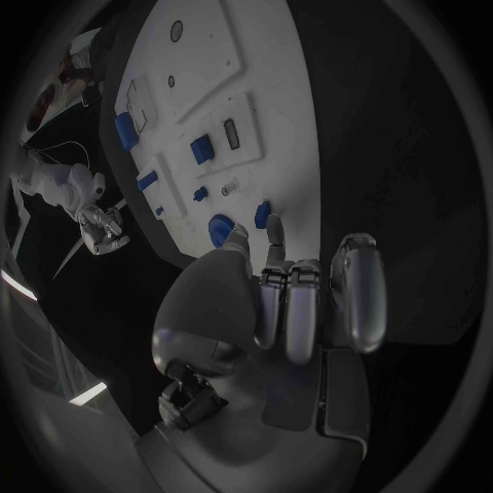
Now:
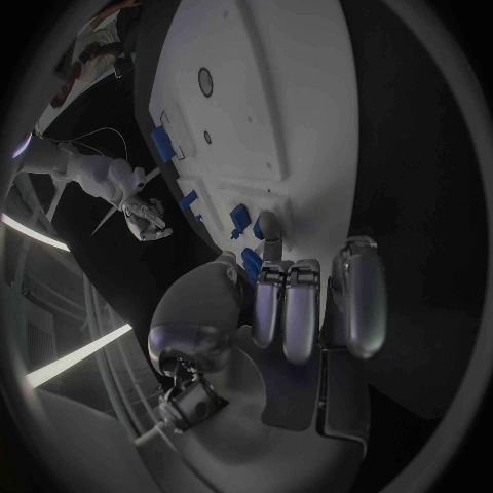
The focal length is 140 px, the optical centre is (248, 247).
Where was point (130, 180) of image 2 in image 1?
[89, 185]
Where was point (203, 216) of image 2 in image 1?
[164, 205]
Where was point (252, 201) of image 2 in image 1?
[213, 119]
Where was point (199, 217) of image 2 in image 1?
[160, 210]
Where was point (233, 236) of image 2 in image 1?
[197, 199]
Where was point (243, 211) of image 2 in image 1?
[205, 138]
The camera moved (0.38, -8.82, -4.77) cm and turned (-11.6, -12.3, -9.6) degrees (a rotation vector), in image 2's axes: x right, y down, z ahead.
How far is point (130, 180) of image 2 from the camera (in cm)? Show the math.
Match in image 1: (89, 185)
Lens distortion: too large to triangulate
Estimated depth ~ 29.7 cm
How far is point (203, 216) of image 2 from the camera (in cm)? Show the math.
Match in image 1: (164, 205)
Lens distortion: too large to triangulate
Estimated depth ~ 31.1 cm
